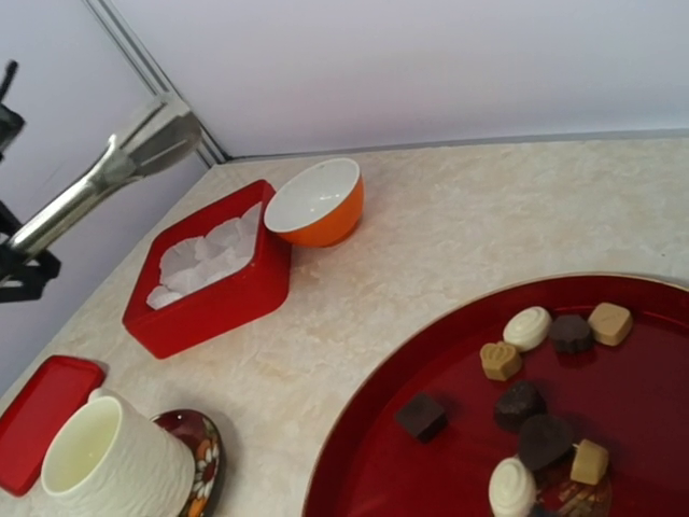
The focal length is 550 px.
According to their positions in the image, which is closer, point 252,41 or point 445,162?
point 445,162

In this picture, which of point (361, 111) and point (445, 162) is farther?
point (361, 111)

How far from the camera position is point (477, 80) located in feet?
1.888

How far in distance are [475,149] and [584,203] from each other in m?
0.174

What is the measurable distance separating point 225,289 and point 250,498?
210 millimetres

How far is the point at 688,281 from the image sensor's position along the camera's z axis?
1.107ft

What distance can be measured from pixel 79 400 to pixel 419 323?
437 millimetres

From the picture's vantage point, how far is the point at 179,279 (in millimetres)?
655

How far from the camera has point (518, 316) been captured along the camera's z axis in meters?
0.373

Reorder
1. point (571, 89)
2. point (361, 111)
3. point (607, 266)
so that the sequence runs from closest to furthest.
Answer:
point (607, 266)
point (571, 89)
point (361, 111)

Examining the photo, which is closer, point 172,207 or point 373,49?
point 373,49

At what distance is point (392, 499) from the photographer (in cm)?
33.4

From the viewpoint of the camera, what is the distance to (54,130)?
2.707 ft

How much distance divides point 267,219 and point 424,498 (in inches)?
13.74

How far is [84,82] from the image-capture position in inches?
33.60

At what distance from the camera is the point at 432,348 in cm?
39.8

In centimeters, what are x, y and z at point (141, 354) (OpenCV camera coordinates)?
(-23.6, 11.4, 62.9)

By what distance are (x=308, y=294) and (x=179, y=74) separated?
561mm

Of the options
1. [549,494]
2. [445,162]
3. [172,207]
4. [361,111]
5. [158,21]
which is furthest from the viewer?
[172,207]

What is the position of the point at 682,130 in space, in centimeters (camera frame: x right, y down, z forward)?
(32.2, -12.0, 45.9)

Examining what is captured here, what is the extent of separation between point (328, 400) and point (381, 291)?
0.116 meters

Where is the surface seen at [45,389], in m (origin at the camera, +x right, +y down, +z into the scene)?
(-0.402, 0.178, 0.688)

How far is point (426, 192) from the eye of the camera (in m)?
0.576
